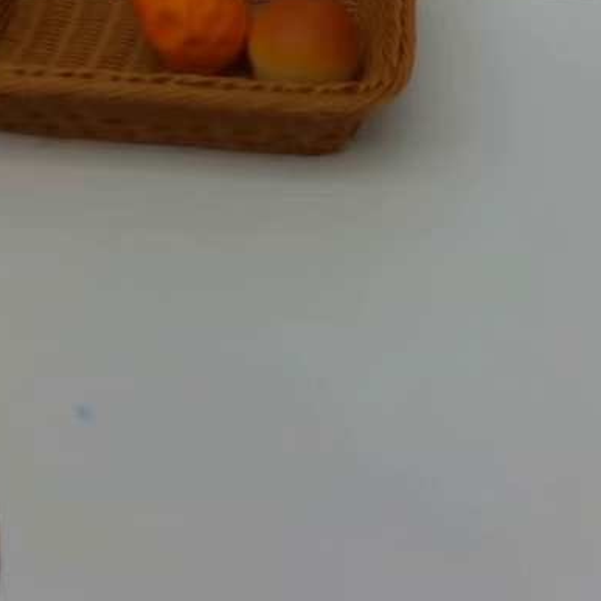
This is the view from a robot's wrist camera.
Estimate the distance between the fingertips and the peach.
a. 11.1 centimetres b. 21.0 centimetres c. 39.6 centimetres
c. 39.6 centimetres
